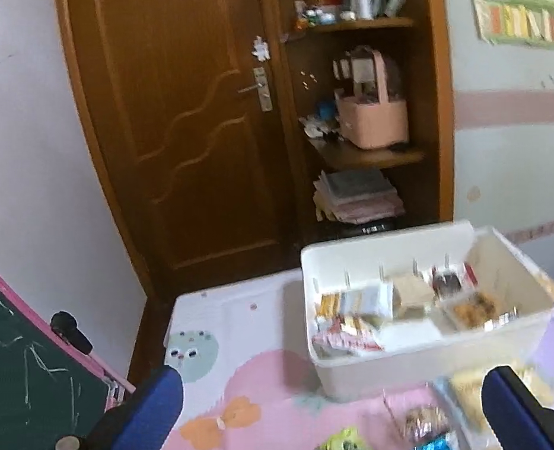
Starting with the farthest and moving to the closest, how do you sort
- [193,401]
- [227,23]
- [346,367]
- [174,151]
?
[174,151] > [227,23] > [193,401] > [346,367]

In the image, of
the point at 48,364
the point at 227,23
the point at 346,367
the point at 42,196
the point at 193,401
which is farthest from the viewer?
the point at 227,23

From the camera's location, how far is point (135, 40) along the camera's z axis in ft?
4.272

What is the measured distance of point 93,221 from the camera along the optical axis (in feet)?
4.552

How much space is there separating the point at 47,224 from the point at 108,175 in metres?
0.539

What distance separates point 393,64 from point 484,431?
1049 millimetres

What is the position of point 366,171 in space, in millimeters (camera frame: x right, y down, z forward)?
(369, -231, 1492)

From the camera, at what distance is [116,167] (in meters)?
1.522

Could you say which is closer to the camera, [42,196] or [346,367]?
[346,367]

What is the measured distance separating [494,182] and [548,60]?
478mm

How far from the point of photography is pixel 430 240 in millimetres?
560

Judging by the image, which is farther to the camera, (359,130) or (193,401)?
(359,130)

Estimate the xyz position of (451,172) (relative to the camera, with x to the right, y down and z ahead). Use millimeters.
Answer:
(512, -166, 990)

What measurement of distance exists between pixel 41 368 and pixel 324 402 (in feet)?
1.659

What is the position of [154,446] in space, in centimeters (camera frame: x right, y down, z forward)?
(-3.6, 5.9, 8.3)

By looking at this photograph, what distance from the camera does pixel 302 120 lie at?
1.494 metres

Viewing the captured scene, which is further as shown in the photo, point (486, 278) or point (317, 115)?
point (317, 115)

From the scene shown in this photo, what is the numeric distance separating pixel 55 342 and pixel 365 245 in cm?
60.8

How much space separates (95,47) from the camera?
1284 millimetres

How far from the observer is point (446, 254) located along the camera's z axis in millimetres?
569

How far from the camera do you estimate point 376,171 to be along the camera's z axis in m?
1.479

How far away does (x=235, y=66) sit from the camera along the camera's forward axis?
140.4 cm

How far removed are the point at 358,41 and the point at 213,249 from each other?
1136 mm
